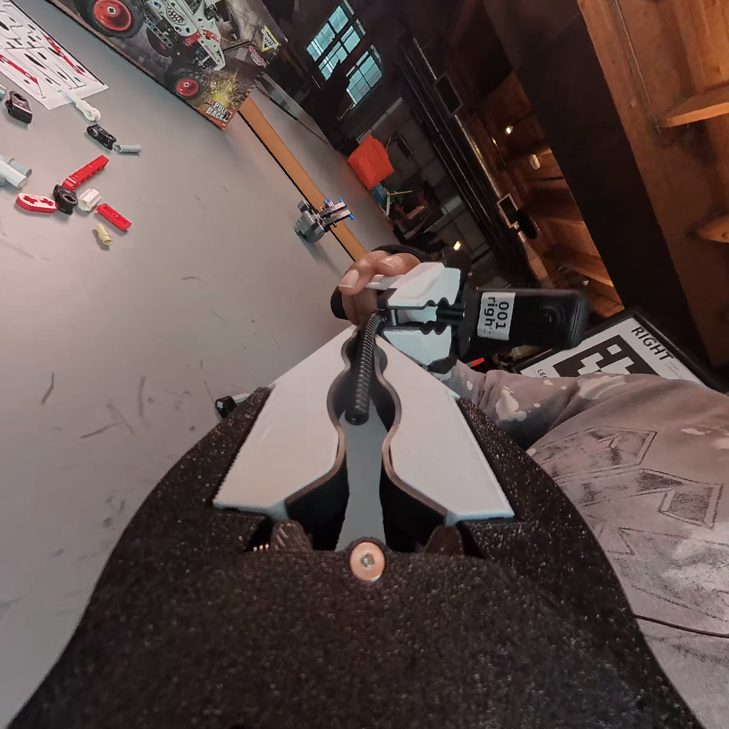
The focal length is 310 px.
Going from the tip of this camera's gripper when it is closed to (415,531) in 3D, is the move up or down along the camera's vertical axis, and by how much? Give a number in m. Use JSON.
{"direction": "down", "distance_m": 0.053}

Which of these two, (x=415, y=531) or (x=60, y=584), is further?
(x=60, y=584)

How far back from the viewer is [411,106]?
4.708m

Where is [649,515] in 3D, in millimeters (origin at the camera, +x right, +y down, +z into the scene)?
(207, 110, 222)

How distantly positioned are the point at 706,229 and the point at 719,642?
4.718 meters

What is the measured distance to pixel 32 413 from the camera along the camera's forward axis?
11.4cm

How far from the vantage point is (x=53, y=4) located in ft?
0.898

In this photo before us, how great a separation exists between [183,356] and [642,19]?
452.5cm

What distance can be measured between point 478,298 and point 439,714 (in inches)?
10.87

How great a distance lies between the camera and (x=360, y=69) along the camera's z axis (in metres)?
4.189

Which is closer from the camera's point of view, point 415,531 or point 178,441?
point 415,531

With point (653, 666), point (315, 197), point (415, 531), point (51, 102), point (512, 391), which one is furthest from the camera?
point (315, 197)

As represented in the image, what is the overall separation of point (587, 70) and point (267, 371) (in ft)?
14.424

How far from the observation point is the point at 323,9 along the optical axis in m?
3.589

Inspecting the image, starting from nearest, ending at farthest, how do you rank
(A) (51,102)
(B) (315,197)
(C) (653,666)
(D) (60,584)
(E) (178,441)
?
(C) (653,666), (D) (60,584), (E) (178,441), (A) (51,102), (B) (315,197)

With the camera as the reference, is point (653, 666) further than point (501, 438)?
No

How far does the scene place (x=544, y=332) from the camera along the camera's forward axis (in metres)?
0.239

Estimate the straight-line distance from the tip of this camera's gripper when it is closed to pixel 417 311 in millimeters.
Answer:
103

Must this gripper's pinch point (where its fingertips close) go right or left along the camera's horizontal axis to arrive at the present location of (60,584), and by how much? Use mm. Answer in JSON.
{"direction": "left", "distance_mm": 97}

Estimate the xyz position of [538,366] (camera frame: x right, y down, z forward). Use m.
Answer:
(0.437, 0.004, 0.769)

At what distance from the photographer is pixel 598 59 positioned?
276.1 centimetres

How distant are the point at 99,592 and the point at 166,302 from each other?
0.592 ft

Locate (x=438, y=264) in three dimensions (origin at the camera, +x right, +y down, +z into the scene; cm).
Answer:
(4.6, -6.2, 18.8)

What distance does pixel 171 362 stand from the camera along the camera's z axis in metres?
0.173

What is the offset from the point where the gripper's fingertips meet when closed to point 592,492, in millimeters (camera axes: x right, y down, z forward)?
(191, 122, 104)

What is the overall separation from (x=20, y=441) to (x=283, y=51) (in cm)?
473.1

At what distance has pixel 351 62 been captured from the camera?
406.6 centimetres
